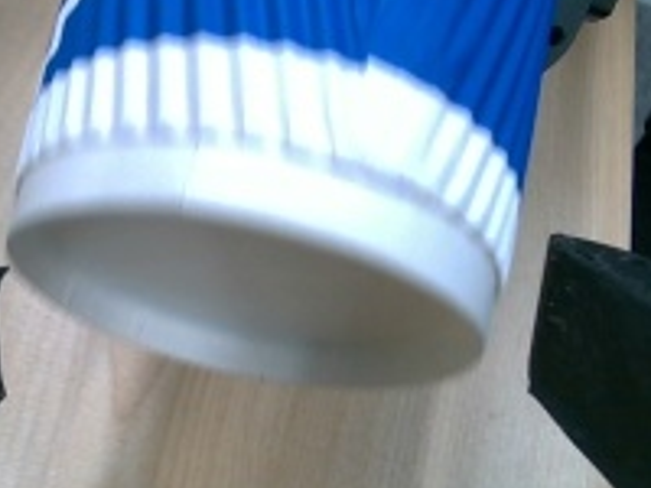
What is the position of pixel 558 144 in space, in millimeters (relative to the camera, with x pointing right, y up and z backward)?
(73, 32, -243)

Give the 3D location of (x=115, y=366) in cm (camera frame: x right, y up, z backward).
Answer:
(-5.3, -3.1, -17.4)

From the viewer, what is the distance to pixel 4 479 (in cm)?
15.6

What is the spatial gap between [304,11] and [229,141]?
1.5 cm

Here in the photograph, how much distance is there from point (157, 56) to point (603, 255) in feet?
0.200

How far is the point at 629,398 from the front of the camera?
87 mm

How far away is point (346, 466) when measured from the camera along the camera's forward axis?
18.0 centimetres

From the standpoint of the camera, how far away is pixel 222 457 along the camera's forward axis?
17.3 centimetres

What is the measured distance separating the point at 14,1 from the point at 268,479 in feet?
0.547

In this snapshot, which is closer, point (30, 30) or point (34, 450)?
point (34, 450)

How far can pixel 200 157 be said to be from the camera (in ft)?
0.209

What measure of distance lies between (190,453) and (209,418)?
0.010 meters

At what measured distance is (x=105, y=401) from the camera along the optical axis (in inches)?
6.69

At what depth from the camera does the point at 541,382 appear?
104 mm

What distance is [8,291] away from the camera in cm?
17.5

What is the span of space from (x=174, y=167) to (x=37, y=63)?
169 millimetres

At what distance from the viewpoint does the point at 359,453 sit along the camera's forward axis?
0.182 meters

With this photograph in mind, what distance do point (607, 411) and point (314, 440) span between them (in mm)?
100

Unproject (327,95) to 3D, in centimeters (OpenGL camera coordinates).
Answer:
(0.0, 1.4, -6.6)
